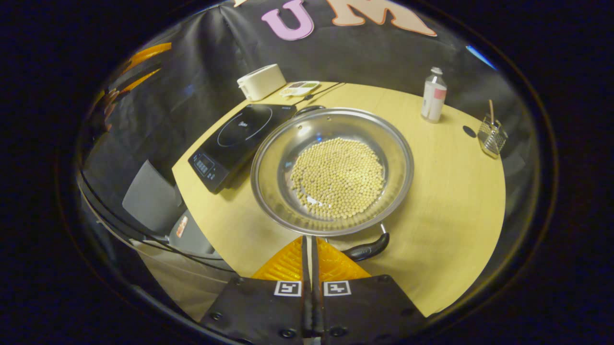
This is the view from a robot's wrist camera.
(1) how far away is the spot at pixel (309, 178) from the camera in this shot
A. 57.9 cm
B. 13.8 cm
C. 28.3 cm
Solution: C.
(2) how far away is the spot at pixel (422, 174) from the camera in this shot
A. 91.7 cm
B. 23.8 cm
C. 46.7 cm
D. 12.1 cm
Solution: B.
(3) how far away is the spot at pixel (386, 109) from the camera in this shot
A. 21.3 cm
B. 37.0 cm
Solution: B.
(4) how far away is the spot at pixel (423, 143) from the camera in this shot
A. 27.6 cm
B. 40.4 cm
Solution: A.
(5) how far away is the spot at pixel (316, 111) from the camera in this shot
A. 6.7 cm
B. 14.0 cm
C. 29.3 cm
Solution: C.
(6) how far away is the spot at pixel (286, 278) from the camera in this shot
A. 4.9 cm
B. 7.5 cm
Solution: B.
